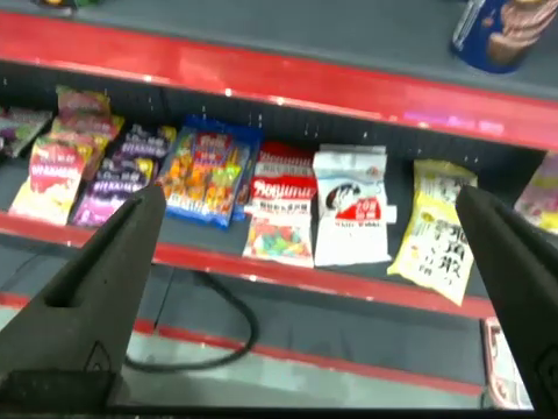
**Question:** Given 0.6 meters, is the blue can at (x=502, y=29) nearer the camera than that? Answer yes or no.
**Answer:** yes

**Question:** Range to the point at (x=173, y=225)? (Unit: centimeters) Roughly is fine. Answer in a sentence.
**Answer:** The range from the camera to the point at (x=173, y=225) is 70 centimeters.

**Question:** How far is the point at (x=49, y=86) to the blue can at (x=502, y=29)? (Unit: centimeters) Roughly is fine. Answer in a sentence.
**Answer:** A string stretched from the point at (x=49, y=86) to the blue can at (x=502, y=29) would measure 87 centimeters.

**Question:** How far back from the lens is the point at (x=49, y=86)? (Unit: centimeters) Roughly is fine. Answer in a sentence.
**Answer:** The estimated depth of the point at (x=49, y=86) from the camera is 84 centimeters.

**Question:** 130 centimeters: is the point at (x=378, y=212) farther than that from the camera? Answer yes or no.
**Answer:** no

